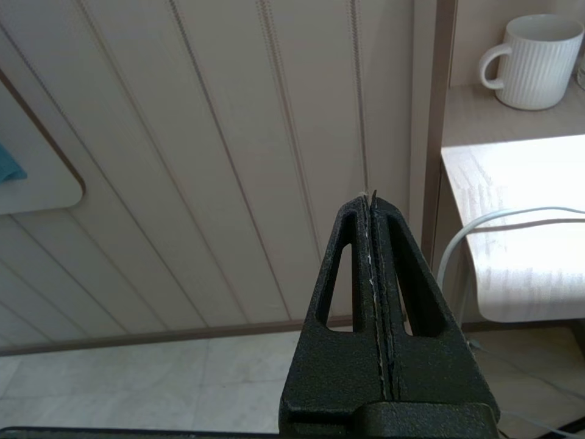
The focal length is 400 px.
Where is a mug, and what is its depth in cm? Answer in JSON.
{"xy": [545, 50], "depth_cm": 46.7}
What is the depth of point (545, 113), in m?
0.521
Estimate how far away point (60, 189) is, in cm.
72.8
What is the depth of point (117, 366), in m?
1.104
